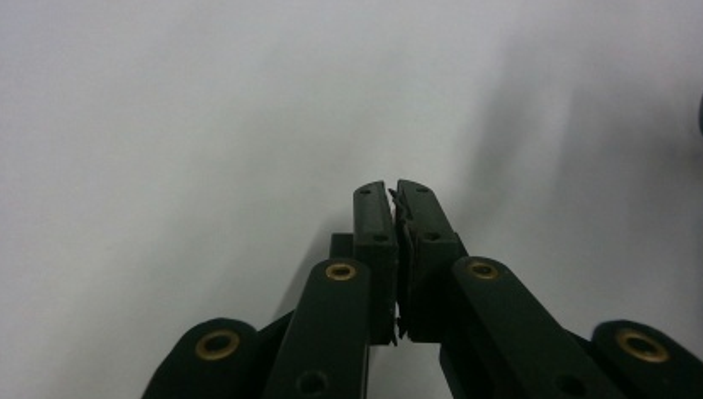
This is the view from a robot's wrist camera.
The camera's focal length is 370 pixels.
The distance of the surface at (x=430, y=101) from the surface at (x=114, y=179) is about 121 millimetres.
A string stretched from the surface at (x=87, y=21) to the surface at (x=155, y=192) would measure 102 millimetres.
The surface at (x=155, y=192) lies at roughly 127 millimetres from the camera.
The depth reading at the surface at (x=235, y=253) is 117 millimetres.
